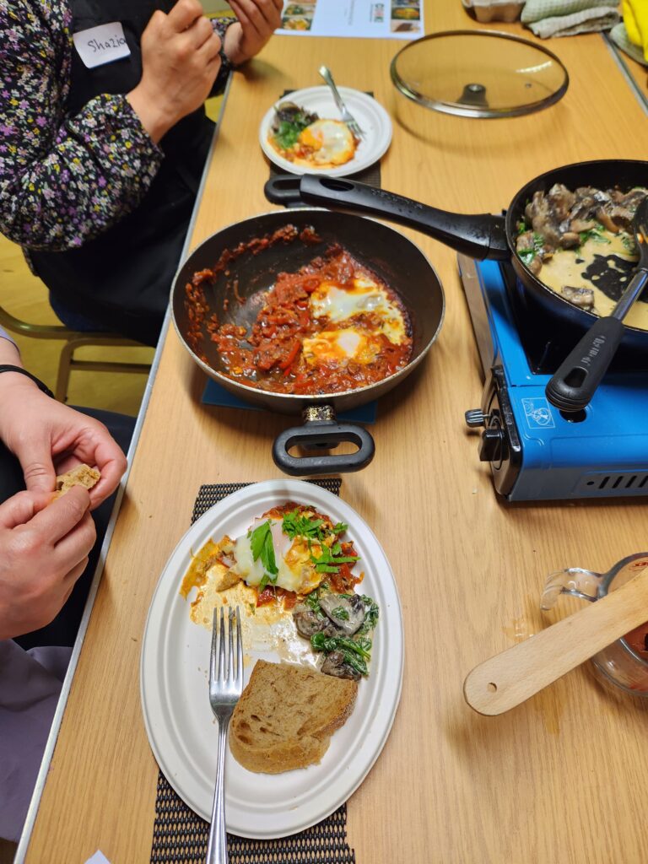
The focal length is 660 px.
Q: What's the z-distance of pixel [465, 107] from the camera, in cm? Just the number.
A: 96.6
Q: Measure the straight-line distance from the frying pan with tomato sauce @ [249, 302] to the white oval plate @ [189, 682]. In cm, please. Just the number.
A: 42.2
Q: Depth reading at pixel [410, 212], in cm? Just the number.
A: 63.0
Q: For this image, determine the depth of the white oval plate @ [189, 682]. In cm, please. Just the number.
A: 52.2
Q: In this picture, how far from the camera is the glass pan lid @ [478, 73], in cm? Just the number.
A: 102.5
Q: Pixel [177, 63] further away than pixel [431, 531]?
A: yes
